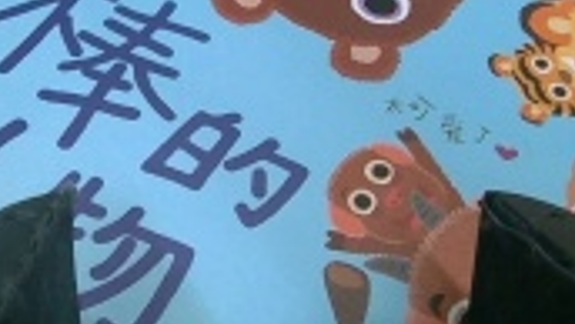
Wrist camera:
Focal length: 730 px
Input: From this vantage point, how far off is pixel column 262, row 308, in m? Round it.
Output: 0.11 m, roughly.
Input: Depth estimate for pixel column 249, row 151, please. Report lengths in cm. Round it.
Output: Roughly 12 cm from the viewpoint.
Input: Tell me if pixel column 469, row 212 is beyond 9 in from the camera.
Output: no
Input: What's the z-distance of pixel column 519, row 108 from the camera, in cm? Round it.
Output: I'd estimate 13 cm.
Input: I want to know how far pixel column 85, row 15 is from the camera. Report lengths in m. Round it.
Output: Somewhere near 0.14 m.
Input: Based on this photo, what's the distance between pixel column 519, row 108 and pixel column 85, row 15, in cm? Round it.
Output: 8 cm or so.
